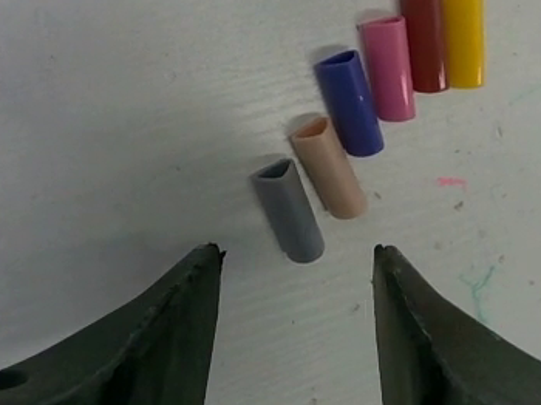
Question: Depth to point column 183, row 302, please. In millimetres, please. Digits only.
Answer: 111

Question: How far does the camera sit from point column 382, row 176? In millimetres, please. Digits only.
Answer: 193

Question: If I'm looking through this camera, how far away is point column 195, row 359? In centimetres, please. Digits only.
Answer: 12.0

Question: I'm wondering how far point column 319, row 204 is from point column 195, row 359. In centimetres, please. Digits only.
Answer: 8.0

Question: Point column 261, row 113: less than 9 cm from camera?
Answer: No.

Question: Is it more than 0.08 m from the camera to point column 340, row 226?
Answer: Yes.

